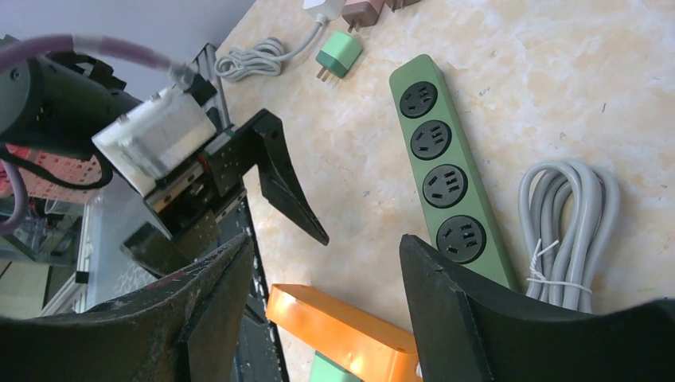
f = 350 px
**Question:** Is it false or true that the plug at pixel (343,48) lies on the side of the green power strip opposite the right?
**Answer:** True

**Question:** A helper must lay a rope straight from the camera to one object. Which requires the longest rope, the green power strip or the plug?
**Answer:** The plug

**Question:** An arm moving in from the image's right side grabs the first object it reaches horizontally. Which is it, the plug or the green power strip?
**Answer:** The green power strip

**Question:** Moving straight at a fixed speed, which of the plug or the green power strip would take the camera fewer seconds to touch?
**Answer:** The green power strip

**Question:** For a loop over y counting up from 0 in top-left-origin pixel coordinates, which is reached first, the plug or the green power strip?
**Answer:** The plug

